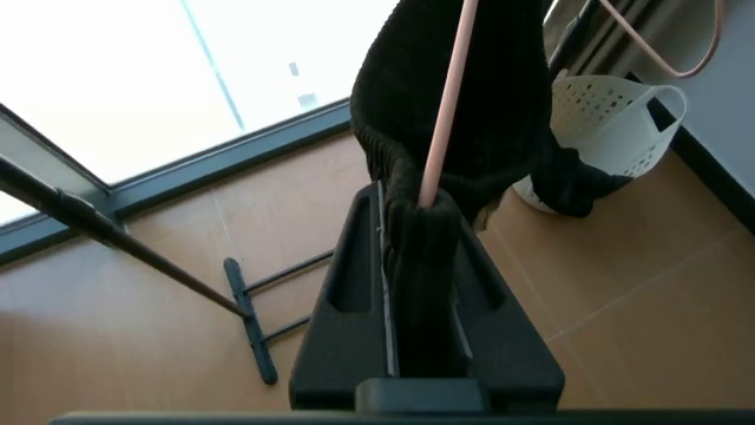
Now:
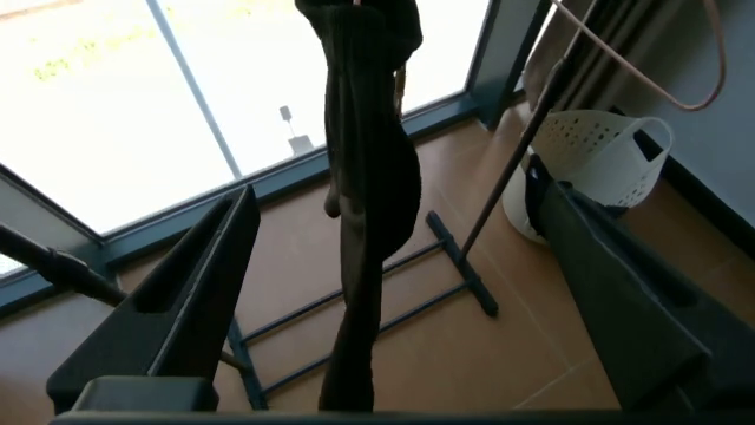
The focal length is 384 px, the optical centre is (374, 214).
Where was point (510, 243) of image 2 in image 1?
[511, 208]
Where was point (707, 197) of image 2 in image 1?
[715, 171]
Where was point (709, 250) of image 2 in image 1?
[711, 224]
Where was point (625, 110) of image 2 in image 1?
[641, 77]
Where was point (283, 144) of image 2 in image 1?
[292, 100]
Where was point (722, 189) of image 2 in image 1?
[732, 163]
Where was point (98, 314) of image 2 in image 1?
[109, 260]
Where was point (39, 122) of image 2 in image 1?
[44, 66]
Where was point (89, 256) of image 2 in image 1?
[97, 204]
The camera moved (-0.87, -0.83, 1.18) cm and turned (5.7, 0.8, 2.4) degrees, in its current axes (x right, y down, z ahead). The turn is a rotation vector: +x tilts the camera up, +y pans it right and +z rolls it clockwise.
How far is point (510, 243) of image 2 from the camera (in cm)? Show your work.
Match in image 1: (511, 208)
Lens distortion: small
Without the rotation = (511, 208) rotated by (-5.7, -0.8, -2.4) degrees = (506, 241)
Shift in x = 506 − 510 = -4 px, too small to triangulate
Depth by eye ≈ 135.0 cm
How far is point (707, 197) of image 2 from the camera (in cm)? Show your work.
Match in image 1: (715, 171)
Lens distortion: small
Without the rotation = (715, 171) rotated by (-5.7, -0.8, -2.4) degrees = (702, 196)
Shift in x = 702 − 707 = -5 px, too small to triangulate
Depth by eye ≈ 138.0 cm
